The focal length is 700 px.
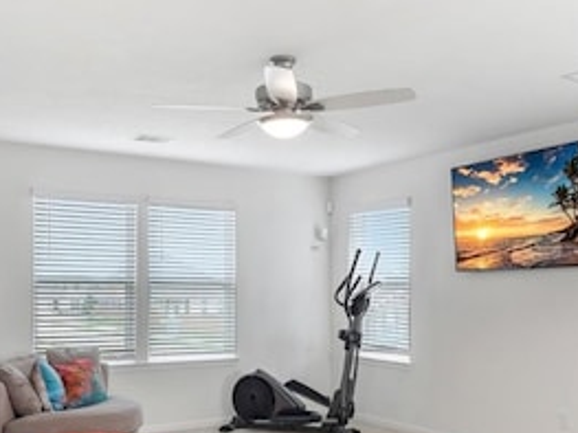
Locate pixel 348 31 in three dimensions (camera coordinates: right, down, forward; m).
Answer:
(0.28, -0.85, 3.40)

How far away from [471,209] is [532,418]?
5.71 ft

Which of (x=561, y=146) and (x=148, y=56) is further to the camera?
(x=561, y=146)

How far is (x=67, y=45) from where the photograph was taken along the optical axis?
3.61m

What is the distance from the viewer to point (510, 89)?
439 centimetres

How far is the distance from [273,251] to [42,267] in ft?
7.53

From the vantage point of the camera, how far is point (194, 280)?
22.1ft

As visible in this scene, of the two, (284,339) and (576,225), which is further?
(284,339)

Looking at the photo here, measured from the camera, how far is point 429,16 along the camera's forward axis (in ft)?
10.6

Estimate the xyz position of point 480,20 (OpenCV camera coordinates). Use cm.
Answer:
(87, -87, 330)

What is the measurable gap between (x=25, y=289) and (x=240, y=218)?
2.18 metres

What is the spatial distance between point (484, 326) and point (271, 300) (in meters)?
2.27

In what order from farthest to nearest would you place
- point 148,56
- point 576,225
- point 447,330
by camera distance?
point 447,330 > point 576,225 > point 148,56

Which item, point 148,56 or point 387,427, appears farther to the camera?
point 387,427

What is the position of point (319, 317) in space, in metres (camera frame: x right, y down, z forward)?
(0.33, 1.10, 7.48)

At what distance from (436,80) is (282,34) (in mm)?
1173

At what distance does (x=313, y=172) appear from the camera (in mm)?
7359

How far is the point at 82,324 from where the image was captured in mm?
6120

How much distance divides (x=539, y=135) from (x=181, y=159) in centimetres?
314

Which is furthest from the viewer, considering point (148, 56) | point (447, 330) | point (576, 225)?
point (447, 330)

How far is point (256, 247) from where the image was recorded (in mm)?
7119

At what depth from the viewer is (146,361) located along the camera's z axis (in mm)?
6365

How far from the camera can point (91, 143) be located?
19.5ft
